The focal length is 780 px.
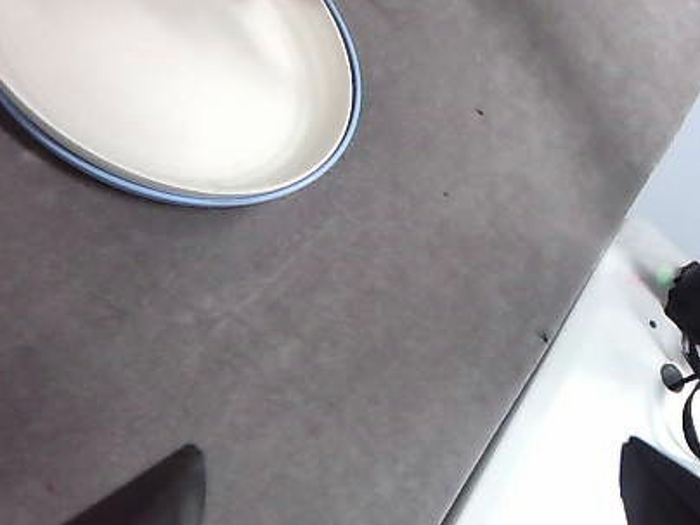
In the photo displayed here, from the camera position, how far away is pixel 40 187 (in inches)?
14.46

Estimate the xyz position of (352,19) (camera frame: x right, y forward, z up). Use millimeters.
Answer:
(2, 508, 155)

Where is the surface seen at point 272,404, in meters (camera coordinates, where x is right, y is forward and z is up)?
(-0.036, 0.372, -0.067)

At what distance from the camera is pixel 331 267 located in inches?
16.52

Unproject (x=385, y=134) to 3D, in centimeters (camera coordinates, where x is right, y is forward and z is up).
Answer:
(2.2, 47.8, 7.8)

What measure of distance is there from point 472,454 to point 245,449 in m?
0.123

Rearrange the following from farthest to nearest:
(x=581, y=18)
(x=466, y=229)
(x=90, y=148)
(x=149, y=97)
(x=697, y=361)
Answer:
(x=581, y=18) > (x=697, y=361) > (x=466, y=229) > (x=149, y=97) > (x=90, y=148)

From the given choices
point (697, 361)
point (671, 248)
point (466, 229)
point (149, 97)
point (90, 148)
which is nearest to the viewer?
point (90, 148)

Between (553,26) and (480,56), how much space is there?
0.306 ft

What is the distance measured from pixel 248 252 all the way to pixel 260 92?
0.099 m

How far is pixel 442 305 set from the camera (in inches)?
17.36

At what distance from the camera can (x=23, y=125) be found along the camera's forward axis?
14.39 inches

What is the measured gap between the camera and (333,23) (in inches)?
18.55

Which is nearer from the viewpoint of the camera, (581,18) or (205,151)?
(205,151)

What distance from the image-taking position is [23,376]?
33.0 cm

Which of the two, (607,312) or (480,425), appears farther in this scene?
(607,312)

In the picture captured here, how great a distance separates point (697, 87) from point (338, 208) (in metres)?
0.400

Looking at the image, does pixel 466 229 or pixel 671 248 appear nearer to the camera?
pixel 466 229

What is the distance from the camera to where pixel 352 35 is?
1.648 ft

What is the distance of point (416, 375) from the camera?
16.29 inches

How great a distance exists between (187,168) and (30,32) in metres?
0.096

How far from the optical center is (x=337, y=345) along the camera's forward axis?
401 millimetres

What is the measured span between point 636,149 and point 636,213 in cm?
5.1
